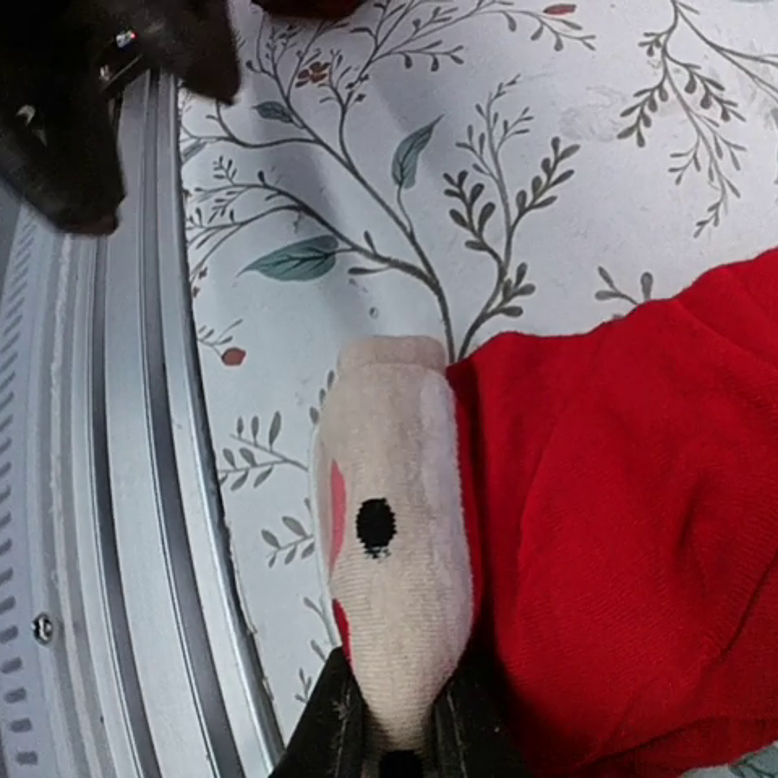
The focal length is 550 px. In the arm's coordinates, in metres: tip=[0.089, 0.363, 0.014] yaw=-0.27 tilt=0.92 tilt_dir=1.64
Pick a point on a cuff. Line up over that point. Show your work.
Cuff: at (391, 519)
Where the gripper would land: (400, 667)
Error right in the picture ~ 0.009 m
Error up in the picture ~ 0.025 m
Picture right, in the arm's axes = (cos(yaw), sin(yaw)) = (cos(-0.27), sin(-0.27)) = (0.964, -0.267)
Picture up, in the arm's axes = (-sin(yaw), cos(yaw)) = (0.267, 0.964)
Move = error right * picture right + error up * picture up = 0.009 * (0.964, -0.267) + 0.025 * (0.267, 0.964) = (0.015, 0.022) m
New position = tip + move = (0.089, 0.363) + (0.015, 0.022) = (0.104, 0.385) m
Length of the move = sqrt(0.015**2 + 0.022**2) = 0.027 m
Lined up already (within 0.02 m)? 0.027 >= 0.02, so no
